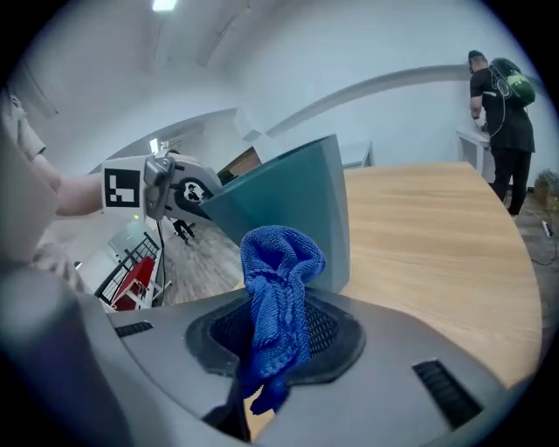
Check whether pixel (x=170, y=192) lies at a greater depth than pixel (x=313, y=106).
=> No.
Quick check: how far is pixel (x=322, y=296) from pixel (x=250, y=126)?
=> Estimated: 283 centimeters.
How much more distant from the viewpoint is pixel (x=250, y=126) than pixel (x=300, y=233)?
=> The gap is 205 centimeters.
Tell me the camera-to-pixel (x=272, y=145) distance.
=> Estimated at 243 centimeters.
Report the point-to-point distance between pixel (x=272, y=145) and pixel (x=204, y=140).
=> I get 278 centimeters.
